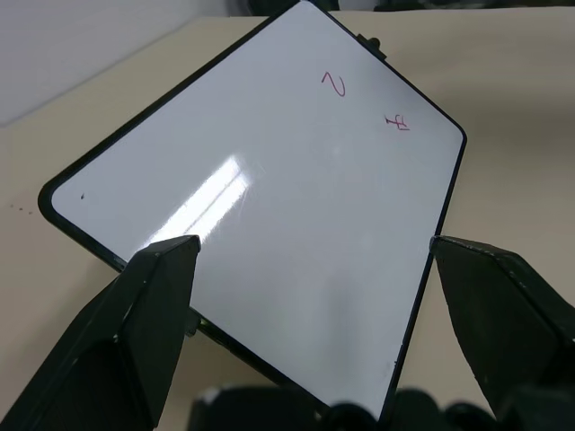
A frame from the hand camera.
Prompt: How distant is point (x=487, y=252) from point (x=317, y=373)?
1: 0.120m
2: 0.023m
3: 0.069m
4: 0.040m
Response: 1: 0.120m

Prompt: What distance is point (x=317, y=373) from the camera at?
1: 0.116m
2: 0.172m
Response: 2: 0.172m

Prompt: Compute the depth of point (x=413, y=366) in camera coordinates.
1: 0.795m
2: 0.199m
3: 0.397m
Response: 2: 0.199m

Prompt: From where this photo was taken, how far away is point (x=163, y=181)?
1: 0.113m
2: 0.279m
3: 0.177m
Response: 3: 0.177m

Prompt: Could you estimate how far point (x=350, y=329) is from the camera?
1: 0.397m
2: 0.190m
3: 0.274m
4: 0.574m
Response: 2: 0.190m

